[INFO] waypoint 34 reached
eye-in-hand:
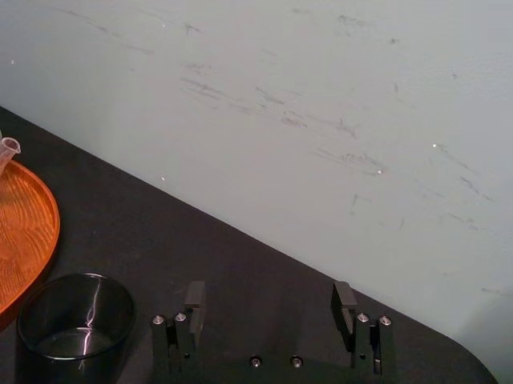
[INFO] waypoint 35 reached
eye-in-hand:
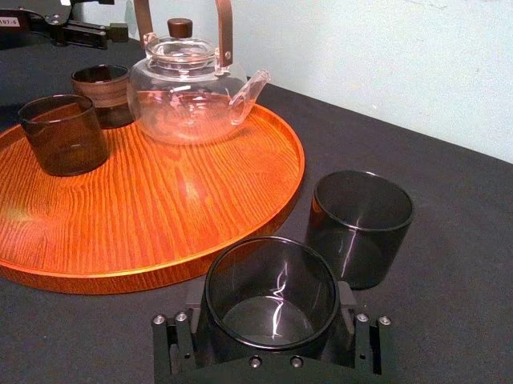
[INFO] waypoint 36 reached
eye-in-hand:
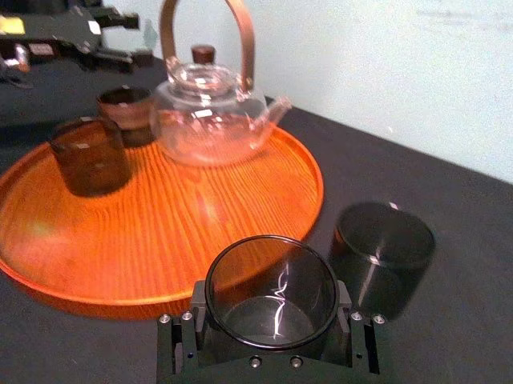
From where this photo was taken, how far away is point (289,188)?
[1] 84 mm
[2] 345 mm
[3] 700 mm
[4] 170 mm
[2] 345 mm
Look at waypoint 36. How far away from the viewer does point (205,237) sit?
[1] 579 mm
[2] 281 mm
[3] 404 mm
[2] 281 mm
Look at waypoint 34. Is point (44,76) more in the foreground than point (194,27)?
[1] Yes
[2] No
[2] No
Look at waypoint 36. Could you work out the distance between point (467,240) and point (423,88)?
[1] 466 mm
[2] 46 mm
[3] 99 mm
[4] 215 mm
[4] 215 mm
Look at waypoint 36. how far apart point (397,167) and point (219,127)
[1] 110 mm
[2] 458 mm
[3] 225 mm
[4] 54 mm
[3] 225 mm
